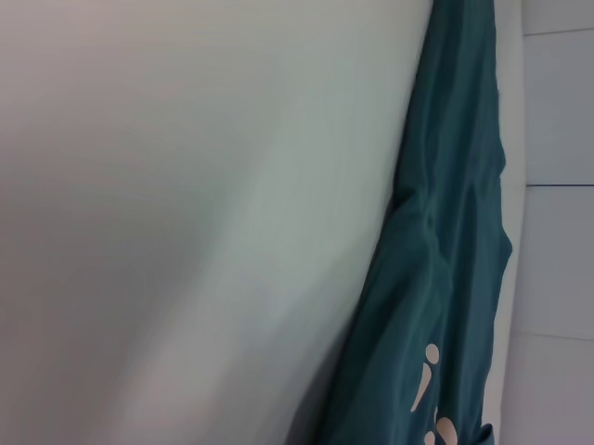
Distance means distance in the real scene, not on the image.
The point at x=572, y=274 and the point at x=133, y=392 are 1.196m apart.
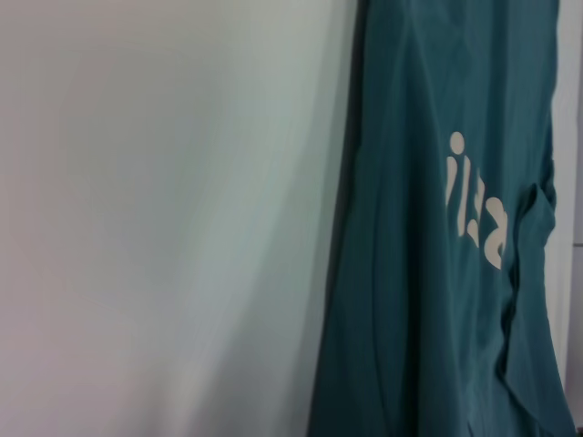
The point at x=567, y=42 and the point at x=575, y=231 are 0.306m apart.
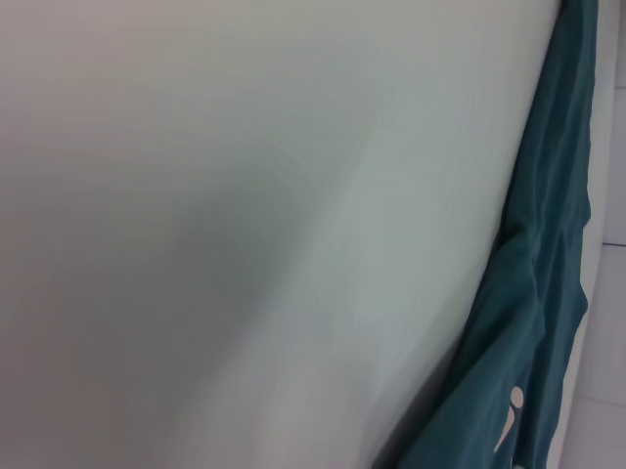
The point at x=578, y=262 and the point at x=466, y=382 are 0.622m apart.
